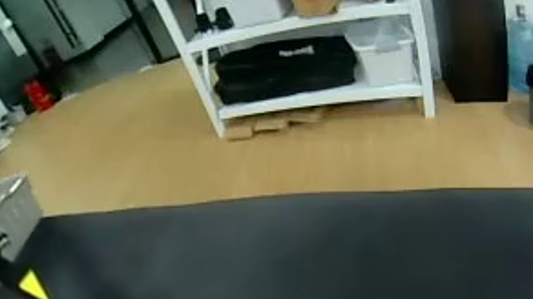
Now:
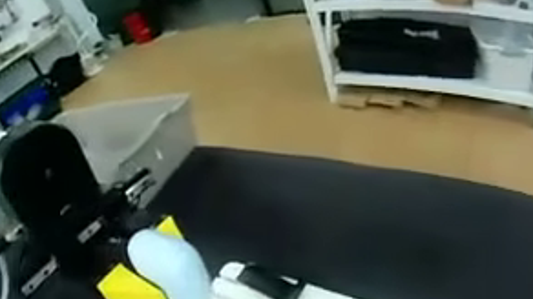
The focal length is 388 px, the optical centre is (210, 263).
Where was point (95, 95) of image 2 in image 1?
[2, 170]
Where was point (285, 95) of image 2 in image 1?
[176, 140]
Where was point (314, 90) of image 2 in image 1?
[203, 129]
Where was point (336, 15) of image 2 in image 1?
[213, 52]
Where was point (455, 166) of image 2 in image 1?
[345, 174]
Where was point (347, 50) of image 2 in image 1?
[226, 84]
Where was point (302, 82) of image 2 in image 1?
[190, 124]
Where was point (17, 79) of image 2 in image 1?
out of view
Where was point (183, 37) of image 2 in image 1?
[81, 98]
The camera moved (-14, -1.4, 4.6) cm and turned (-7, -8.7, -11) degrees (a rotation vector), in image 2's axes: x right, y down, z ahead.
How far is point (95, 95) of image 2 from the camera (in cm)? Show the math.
Match in image 1: (2, 170)
Lens distortion: too large to triangulate
Estimated depth ≈ 336.8 cm
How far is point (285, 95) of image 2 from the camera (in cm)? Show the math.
Match in image 1: (176, 140)
Lens distortion: too large to triangulate
Estimated depth ≈ 209.2 cm
